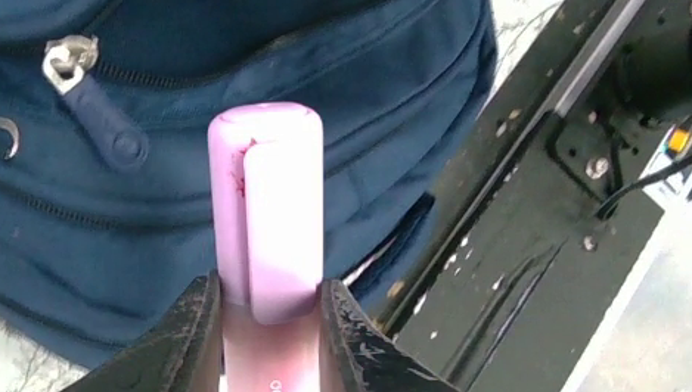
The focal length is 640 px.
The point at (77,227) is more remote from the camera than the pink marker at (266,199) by 8.1cm.
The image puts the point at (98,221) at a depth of 20.8cm.
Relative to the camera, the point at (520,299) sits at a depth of 43.7cm.
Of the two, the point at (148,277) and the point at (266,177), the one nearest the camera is the point at (266,177).
